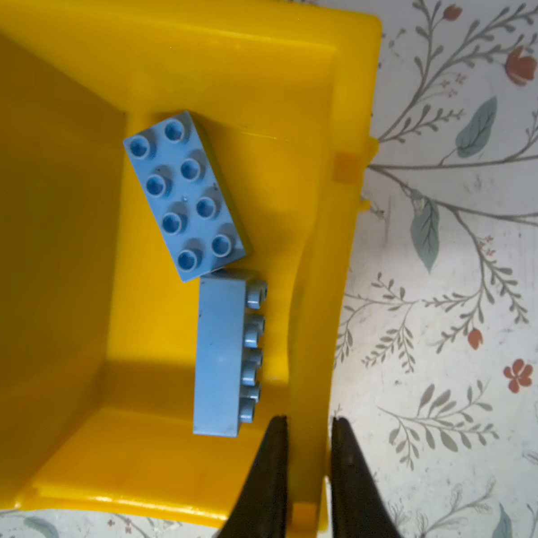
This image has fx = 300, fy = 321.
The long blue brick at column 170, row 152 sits 0.128 m from the camera.
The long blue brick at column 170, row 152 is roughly 0.034 m across.
